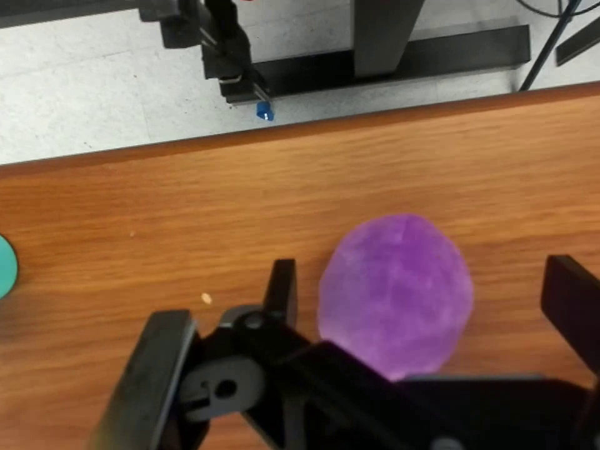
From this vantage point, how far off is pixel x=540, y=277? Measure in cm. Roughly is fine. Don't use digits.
Twenty-one centimetres.
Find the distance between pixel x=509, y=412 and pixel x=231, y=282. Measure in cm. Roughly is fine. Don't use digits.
Seventeen centimetres.
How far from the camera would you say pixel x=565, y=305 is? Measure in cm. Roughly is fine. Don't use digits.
Fourteen centimetres.
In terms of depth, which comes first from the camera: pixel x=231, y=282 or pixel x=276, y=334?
Pixel x=276, y=334.
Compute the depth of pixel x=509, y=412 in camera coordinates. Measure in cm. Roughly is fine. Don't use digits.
Eight centimetres.
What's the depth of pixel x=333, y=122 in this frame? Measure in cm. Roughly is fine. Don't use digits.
Twenty-two centimetres.
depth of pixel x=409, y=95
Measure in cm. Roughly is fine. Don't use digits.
Eighty-nine centimetres.
